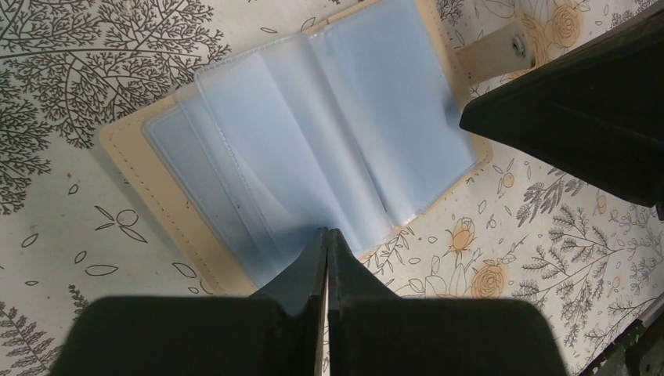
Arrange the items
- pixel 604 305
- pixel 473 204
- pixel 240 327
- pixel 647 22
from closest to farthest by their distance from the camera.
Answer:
pixel 240 327 → pixel 647 22 → pixel 473 204 → pixel 604 305

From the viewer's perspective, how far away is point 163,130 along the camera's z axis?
0.122m

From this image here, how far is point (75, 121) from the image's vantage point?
11.6 centimetres

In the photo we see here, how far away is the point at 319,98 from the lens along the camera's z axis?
14.2 cm

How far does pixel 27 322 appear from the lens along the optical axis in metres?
0.115

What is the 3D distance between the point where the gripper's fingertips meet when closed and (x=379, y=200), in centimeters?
3.1

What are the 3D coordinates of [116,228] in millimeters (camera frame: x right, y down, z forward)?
(-81, 14, 124)

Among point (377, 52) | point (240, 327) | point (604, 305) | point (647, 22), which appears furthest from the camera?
point (604, 305)

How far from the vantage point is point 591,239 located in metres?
0.241

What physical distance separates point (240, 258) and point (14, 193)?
0.078 metres

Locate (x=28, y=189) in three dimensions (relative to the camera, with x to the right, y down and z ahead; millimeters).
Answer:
(-103, -1, 113)

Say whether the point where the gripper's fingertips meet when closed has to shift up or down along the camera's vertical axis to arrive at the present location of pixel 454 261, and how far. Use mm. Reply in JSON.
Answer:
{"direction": "down", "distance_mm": 21}

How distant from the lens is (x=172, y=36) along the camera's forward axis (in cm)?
12.6

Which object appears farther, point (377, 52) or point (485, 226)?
point (485, 226)

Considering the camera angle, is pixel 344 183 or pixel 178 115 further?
pixel 344 183

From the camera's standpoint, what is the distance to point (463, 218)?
19.1 centimetres

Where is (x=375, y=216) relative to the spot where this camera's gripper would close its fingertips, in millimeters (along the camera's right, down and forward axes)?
(22, -7, 9)

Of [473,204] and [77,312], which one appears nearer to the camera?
[77,312]

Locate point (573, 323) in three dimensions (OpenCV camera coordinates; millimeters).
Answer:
(173, 95, 240)

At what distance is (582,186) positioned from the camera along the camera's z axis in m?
0.232

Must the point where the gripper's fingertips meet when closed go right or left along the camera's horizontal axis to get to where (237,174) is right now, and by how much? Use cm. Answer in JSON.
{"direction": "left", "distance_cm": 3.6}

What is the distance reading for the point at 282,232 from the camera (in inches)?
5.61

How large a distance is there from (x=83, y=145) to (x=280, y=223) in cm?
7.6

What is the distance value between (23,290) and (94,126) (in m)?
0.061

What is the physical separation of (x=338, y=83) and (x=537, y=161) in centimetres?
14.4

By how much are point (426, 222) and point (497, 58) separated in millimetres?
88

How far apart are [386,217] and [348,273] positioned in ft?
0.247
